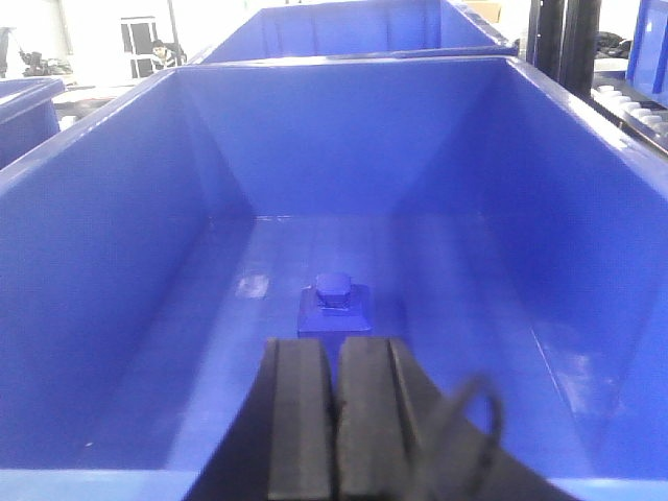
how far away is pixel (415, 237) from pixel (389, 94)
I need it in millimetres. Answer in JSON.
Answer:
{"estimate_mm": 148}
How far off is pixel (282, 411) from pixel (312, 197)? I need it in millimetres. Answer in JSON.
Answer:
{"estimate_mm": 495}
Tell me if pixel (312, 197) is farther away than pixel (410, 367). Answer in JSON.
Answer:
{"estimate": true}
